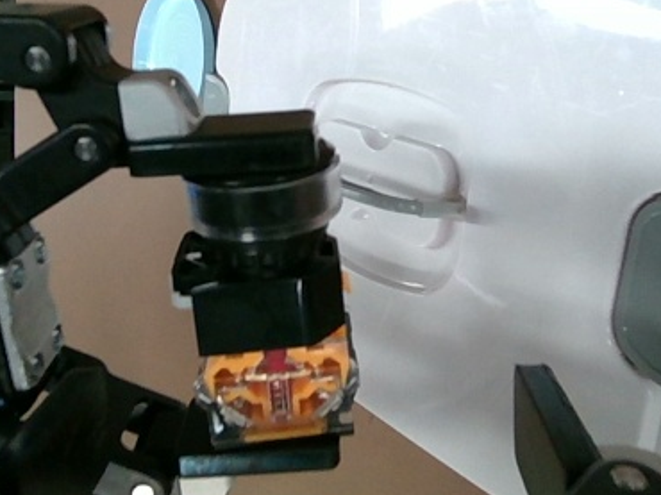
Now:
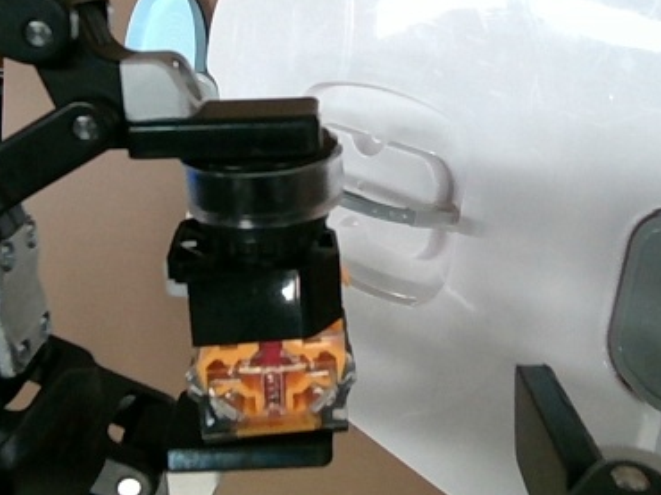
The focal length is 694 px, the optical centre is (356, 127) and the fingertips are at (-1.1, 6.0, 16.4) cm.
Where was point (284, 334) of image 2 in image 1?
[288, 341]
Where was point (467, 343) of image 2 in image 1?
[475, 330]
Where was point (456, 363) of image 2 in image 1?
[464, 353]
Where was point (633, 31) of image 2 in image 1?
[629, 20]
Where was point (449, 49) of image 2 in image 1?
[451, 44]
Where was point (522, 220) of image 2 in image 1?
[527, 207]
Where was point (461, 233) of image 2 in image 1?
[469, 222]
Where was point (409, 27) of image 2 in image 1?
[413, 23]
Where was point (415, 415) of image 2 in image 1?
[428, 406]
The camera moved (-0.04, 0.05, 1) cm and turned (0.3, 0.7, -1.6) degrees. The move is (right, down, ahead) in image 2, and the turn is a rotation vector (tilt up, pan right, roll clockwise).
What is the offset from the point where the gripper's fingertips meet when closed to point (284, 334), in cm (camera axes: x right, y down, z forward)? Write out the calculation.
Match in image 1: (288, 341)
Lens distortion: too large to triangulate
Estimated depth ≈ 13.7 cm
Right of the camera = (x - centre x) × depth / focal length = (284 - 356) × 13.7 / 694 = -1.4 cm
Down from the camera = (y - centre y) × depth / focal length = (334 - 127) × 13.7 / 694 = 4.1 cm
From the fingertips = (right, down, depth) - fingertips = (-1.4, 4.1, 13.7) - (-1.1, 6.0, 16.4) = (-0.3, -1.9, -2.7) cm
Is that point where the fingertips would close? no
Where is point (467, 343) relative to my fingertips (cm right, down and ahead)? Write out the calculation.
Match in image 1: (475, 330)
Lens distortion: small
Corrected for the turn = (475, 330) rotated by (-0.3, -0.7, 1.6) degrees = (461, 337)
Disparity in x = 461 - 467 = -6 px, too small to triangulate
Estimated depth ≈ 30.1 cm
Right of the camera = (x - centre x) × depth / focal length = (467 - 356) × 30.1 / 694 = 4.8 cm
Down from the camera = (y - centre y) × depth / focal length = (343 - 127) × 30.1 / 694 = 9.4 cm
From the fingertips = (right, down, depth) - fingertips = (4.8, 9.4, 30.1) - (-1.1, 6.0, 16.4) = (5.9, 3.4, 13.7) cm
Is that point where the fingertips would close? no
